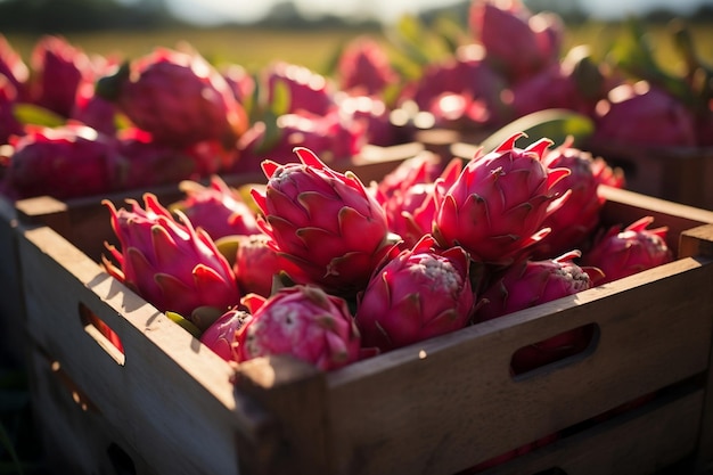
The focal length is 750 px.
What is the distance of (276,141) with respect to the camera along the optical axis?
4.90ft

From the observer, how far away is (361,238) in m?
0.87

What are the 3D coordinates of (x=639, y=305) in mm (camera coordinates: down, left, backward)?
(83, -344, -911)

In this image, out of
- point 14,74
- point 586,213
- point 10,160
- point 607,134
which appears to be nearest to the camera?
point 586,213

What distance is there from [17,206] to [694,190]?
134 cm

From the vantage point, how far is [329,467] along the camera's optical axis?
689 mm

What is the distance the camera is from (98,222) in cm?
130

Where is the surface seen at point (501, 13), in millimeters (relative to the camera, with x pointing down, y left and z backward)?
(-650, -421, -2176)

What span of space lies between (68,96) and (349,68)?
1.01 metres

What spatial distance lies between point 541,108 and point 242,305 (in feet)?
3.84

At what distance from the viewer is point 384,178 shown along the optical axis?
1.55 metres

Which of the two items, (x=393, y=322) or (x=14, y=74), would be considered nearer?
(x=393, y=322)

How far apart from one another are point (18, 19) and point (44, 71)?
861 cm

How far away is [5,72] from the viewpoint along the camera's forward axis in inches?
86.5

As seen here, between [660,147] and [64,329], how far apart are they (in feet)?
4.20

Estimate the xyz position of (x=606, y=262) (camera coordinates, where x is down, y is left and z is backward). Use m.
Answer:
(0.04, -0.35, -1.05)

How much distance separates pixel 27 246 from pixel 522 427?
2.63 feet

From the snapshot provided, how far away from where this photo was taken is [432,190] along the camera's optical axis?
41.9 inches

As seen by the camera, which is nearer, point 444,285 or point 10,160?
point 444,285

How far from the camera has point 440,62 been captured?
2400 mm

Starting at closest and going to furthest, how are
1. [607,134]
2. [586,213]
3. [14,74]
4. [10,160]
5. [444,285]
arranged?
1. [444,285]
2. [586,213]
3. [10,160]
4. [607,134]
5. [14,74]

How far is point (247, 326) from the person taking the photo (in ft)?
2.47
